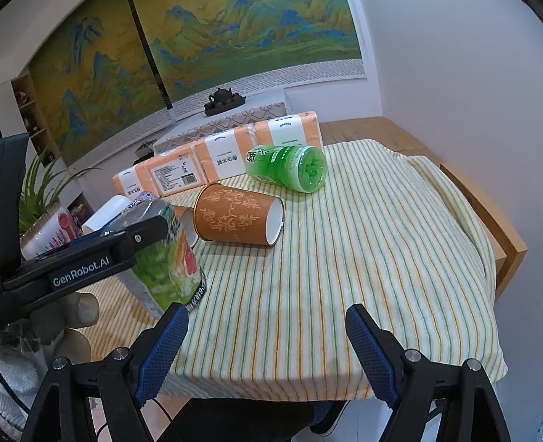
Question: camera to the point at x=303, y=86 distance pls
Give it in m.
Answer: approx. 1.50 metres

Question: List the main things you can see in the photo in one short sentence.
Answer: I can see a table with a striped cloth, a green bottle lying on its side, a brown cylinder, some boxes, a plant, a window with blinds and parts of a robot.

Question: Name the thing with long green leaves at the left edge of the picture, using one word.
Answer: Plant

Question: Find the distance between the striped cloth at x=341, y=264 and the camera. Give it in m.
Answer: approx. 0.22 metres

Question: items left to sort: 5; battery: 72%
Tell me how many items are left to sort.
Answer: 5 items are left.

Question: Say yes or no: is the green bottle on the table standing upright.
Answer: No, it's on its side.

